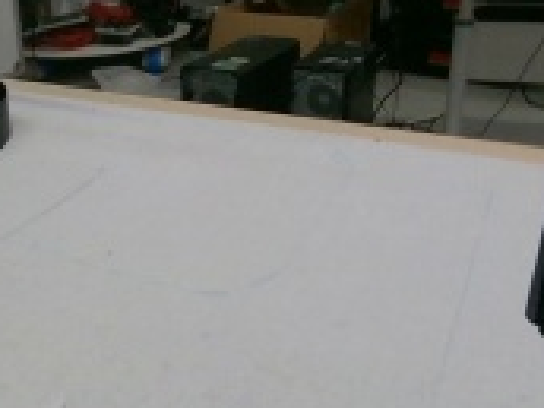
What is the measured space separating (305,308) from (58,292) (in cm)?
10.1

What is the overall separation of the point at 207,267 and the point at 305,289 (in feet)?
0.142

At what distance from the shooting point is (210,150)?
427mm

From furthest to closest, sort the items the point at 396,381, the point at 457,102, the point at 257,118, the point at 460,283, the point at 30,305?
the point at 457,102 → the point at 257,118 → the point at 460,283 → the point at 30,305 → the point at 396,381

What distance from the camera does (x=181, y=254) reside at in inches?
12.37

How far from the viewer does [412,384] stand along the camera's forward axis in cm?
24.4

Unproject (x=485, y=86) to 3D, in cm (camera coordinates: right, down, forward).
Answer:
(56.3, -32.2, 200.9)

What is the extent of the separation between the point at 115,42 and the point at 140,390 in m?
2.771

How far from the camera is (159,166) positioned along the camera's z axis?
40.2 centimetres

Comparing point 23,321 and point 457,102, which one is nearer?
point 23,321

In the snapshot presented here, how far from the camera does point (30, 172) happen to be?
0.393 m

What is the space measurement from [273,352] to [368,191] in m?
0.146

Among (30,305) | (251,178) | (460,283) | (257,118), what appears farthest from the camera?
(257,118)

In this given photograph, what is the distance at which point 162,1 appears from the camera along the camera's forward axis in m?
3.122

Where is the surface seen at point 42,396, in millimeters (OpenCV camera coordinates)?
(-77, 65, 225)

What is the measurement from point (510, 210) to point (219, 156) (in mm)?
157

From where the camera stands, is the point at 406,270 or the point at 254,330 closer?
the point at 254,330

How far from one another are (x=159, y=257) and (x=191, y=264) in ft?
0.049

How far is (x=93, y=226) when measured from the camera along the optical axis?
1.095 ft

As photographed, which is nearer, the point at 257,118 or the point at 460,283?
the point at 460,283

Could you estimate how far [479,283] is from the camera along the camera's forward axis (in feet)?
0.990

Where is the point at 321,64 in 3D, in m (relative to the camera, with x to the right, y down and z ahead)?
(0.115, -0.352, 1.778)

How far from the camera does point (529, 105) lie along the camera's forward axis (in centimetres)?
207.4
